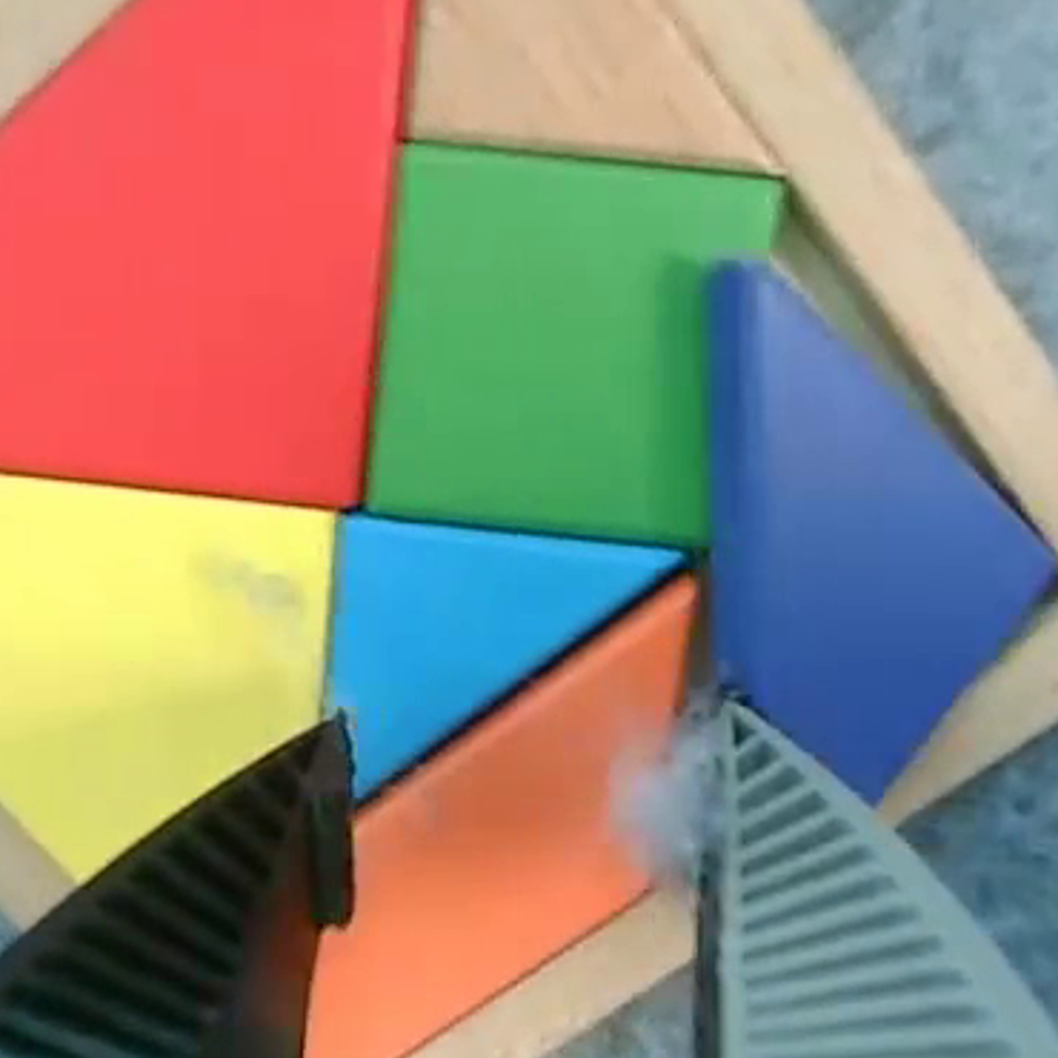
Prompt: If the photo is revealed on screen with an upward wipe, which of the big yellow triangle at <30, 624> or the big red triangle at <141, 230> shows up first?
Response: The big yellow triangle

Prompt: If the green square and the big red triangle at <141, 230> traded places, would the big red triangle at <141, 230> end up to the right or left of the green square?
Response: Right

Prompt: Starting from the centre of the picture, which direction leads toward the dark blue triangle at <859, 573>, right or left?
Response: Right

Prompt: Does the right half of the photo contain less or more of the big yellow triangle at <30, 624> than the left half?
Response: Less

Prompt: If the big red triangle at <141, 230>'s image x-coordinate (increasing rightward) were mistakenly reported using the small light blue triangle at <467, 624>'s, would the value be too large or too small?
Response: Too large

Prompt: If every pixel's x is replaced by the image width minus x, which side of the big yellow triangle at <30, 624> does the green square land on, right or left?
Response: Left

